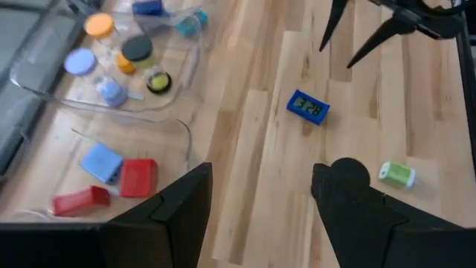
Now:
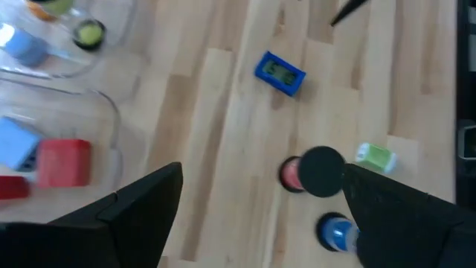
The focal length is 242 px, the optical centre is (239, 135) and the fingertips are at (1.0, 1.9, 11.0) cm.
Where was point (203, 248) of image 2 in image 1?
[248, 253]
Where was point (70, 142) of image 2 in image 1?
[145, 161]
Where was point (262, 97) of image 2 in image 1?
[294, 126]
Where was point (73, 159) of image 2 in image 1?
[146, 174]
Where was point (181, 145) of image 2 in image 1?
[229, 164]
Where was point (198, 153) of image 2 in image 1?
[242, 172]
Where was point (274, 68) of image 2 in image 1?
[302, 102]
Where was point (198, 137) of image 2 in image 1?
[242, 158]
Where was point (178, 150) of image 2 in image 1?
[226, 168]
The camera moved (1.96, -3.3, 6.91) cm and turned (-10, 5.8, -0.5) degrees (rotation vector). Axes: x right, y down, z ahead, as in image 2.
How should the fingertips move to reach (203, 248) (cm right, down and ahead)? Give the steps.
Same point in image 1: (248, 253)
Lens distortion: small
Corrected for the turn = (248, 253) rotated by (10, -5.8, 0.5) degrees = (223, 204)
Parallax in y = 204 - 248 = -44 px
Pixels from centre = 204 - 135 = 69 px
Depth = (focal length * move down - pixels from centre * move ahead) / parallax = (242 * (-3.3) - 69 * 6.91) / (-44) = (-798.6 - 476.79) / (-44) = -1275.39 / (-44) = 29.0 cm
Right of the camera = (x - centre x) * depth / focal length = (203 - 239) * 29.0 / 242 = -4.3 cm
Down from the camera = (y - centre y) * depth / focal length = (248 - 135) * 29.0 / 242 = 13.5 cm
Offset = (right, down, depth) - fingertips = (-4.3, 13.5, 29.0) - (1.0, 1.9, 11.0) = (-5.3, 11.6, 18.0) cm
If I closed now, would that point be between the fingertips? no
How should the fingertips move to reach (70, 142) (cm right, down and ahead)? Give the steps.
Same point in image 1: (145, 161)
Lens distortion: small
Corrected for the turn = (145, 161) rotated by (10, -5.8, 0.5) degrees = (116, 118)
Parallax in x = 116 - 70 = 46 px
Pixels from centre = 116 - 239 = -123 px
Depth = (focal length * move right - pixels from centre * move ahead) / parallax = (242 * 1.96 - (-123) * 6.91) / 46 = (474.32 - (-849.93)) / 46 = 1324.25 / 46 = 28.8 cm
Right of the camera: about -20.5 cm
Down from the camera: about 0.8 cm
Offset = (right, down, depth) - fingertips = (-20.5, 0.8, 28.8) - (1.0, 1.9, 11.0) = (-21.5, -1.1, 17.8) cm
If I closed now, would that point be between the fingertips? no
